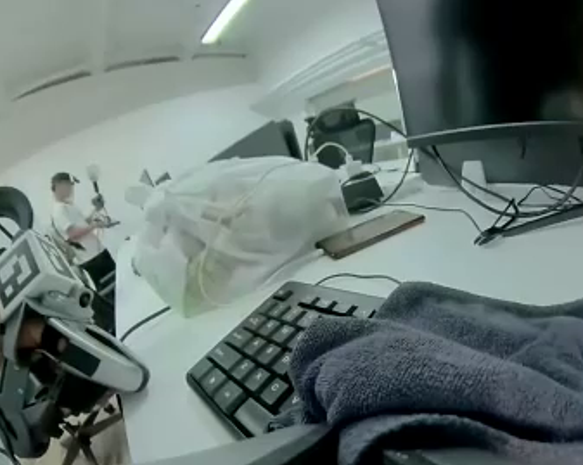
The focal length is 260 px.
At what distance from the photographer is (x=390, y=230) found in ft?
1.14

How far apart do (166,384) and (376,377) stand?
21.9 centimetres

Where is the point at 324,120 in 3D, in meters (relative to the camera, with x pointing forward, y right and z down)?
(1.858, 0.211, -0.806)

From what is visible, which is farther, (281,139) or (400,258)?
(281,139)

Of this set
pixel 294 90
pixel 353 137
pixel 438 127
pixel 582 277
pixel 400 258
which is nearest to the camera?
pixel 582 277

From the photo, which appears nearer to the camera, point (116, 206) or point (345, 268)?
point (345, 268)

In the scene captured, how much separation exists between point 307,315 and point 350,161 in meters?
0.52

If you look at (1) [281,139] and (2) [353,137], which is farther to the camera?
(2) [353,137]

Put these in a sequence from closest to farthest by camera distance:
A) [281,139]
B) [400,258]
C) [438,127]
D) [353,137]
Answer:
[400,258] → [438,127] → [281,139] → [353,137]

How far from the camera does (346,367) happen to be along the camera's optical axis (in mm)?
91

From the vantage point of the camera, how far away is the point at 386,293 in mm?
221

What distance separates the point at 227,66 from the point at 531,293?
5552 mm

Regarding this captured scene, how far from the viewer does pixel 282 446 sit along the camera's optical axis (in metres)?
0.07

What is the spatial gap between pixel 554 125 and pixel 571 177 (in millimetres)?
152

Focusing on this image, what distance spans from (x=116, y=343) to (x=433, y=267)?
0.34m

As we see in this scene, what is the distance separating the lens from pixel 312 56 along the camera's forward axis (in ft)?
12.09

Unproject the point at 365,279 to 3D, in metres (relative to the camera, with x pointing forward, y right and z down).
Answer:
(0.260, 0.077, 0.047)

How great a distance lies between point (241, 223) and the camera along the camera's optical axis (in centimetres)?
33.8

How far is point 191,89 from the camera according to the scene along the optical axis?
14.101 feet

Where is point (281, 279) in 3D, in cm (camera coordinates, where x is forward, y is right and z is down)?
(33.4, -1.4, 5.9)

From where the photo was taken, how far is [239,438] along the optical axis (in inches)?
4.74

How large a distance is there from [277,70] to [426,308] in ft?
16.49

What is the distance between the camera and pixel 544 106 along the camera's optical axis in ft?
0.65
